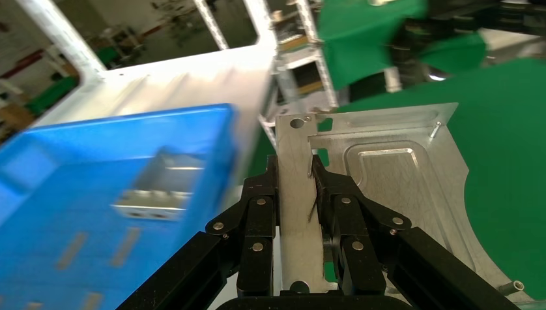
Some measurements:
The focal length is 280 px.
camera depth of the surface at column 28, row 68 - 3.41 m
the surface at column 343, row 33 camera depth - 1.27 m
farther from viewpoint the surface at column 494, row 221 vs the surface at column 32, row 34 - the surface at column 32, row 34
sensor-to-surface at column 536, row 261 distance - 0.38 m
farther item, the surface at column 244, row 77 vs the surface at column 34, row 55 - the surface at column 34, row 55
